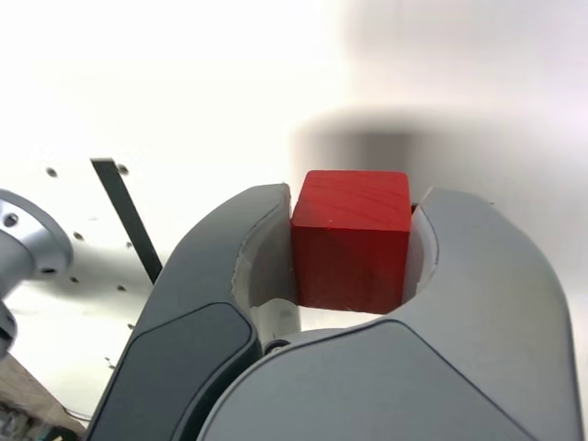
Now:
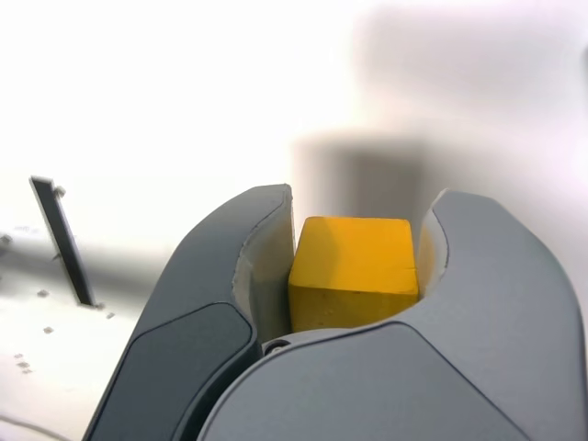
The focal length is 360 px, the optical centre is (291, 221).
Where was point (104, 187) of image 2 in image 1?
[167, 152]
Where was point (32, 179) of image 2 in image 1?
[92, 161]
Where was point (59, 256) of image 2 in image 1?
[130, 245]
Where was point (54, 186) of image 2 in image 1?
[116, 164]
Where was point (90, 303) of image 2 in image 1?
hidden
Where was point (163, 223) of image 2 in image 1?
[236, 180]
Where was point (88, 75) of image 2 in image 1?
[134, 20]
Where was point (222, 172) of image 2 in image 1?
[295, 100]
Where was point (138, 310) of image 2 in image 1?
hidden
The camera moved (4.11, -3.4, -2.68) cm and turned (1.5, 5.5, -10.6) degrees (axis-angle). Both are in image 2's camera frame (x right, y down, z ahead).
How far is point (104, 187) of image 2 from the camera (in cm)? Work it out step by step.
Match in image 1: (167, 152)
Lens distortion: small
Without the rotation = (167, 152) rotated by (-1.5, -5.5, 10.6) degrees = (143, 134)
Parallax in y = 134 - 187 = -53 px
Pixels from centre = 134 - 221 = -87 px
Depth = (focal length * move down - pixels from centre * move ahead) / parallax = (360 * (-3.4) - (-87) * (-2.68)) / (-53) = (-1224 - 233.16) / (-53) = -1457.16 / (-53) = 27.5 cm
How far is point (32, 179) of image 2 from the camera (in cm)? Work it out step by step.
Match in image 1: (92, 161)
Lens distortion: small
Without the rotation = (92, 161) rotated by (-1.5, -5.5, 10.6) degrees = (60, 127)
Parallax in y = 127 - 179 = -52 px
Pixels from centre = 127 - 221 = -94 px
Depth = (focal length * move down - pixels from centre * move ahead) / parallax = (360 * (-3.4) - (-94) * (-2.68)) / (-52) = (-1224 - 251.92) / (-52) = -1475.92 / (-52) = 28.4 cm
